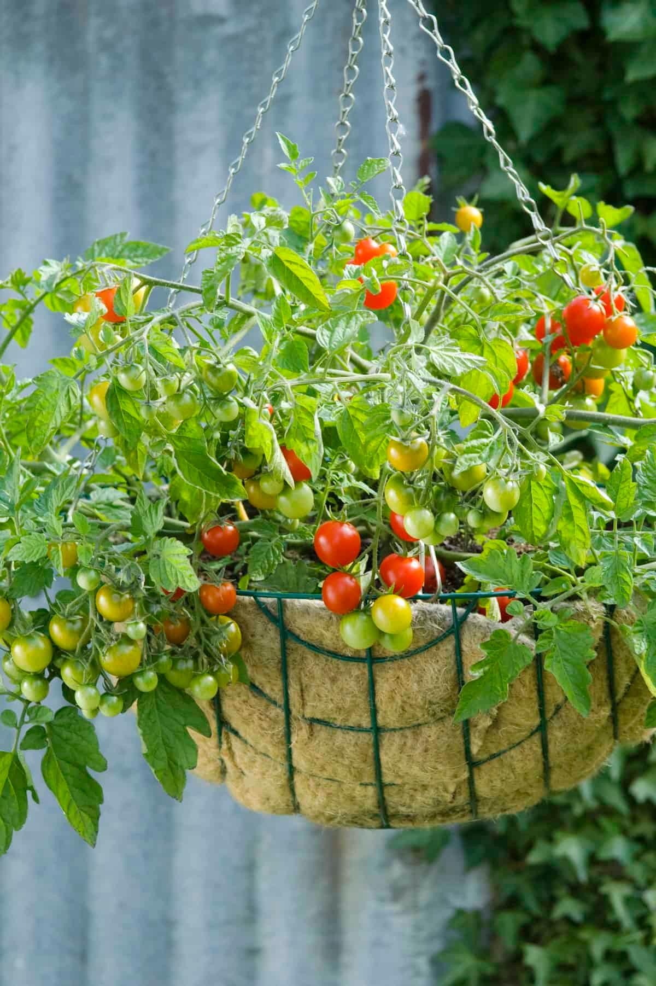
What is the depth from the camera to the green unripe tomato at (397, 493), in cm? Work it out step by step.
Opposite edges: (399, 474), (399, 515)
Actual size parallel to the image plane ≈ 2.8 cm
Size in pixels = 515 − 474 = 41 px
Focal length ≈ 3170 px
Distance = focal length × actual size ÷ size in pixels = 3170 × 2.8 ÷ 41 = 216.5 cm
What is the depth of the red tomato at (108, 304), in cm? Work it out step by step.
Opposite edges: (106, 287), (116, 323)
Actual size parallel to the image plane ≈ 2.7 cm
Size in pixels = √((116 − 106)² + (323 − 287)²) = 37 px
Distance = focal length × actual size ÷ size in pixels = 3170 × 2.7 ÷ 37 = 231.3 cm
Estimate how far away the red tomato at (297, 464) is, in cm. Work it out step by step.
Opposite edges: (283, 445), (300, 482)
Actual size parallel to the image plane ≈ 2.8 cm
Size in pixels = √((300 − 283)² + (482 − 445)²) = 41 px
Distance = focal length × actual size ÷ size in pixels = 3170 × 2.8 ÷ 41 = 216.5 cm
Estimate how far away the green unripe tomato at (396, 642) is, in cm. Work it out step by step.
Opposite edges: (379, 640), (412, 640)
Actual size parallel to the image plane ≈ 2.3 cm
Size in pixels = 412 − 379 = 33 px
Distance = focal length × actual size ÷ size in pixels = 3170 × 2.3 ÷ 33 = 220.9 cm
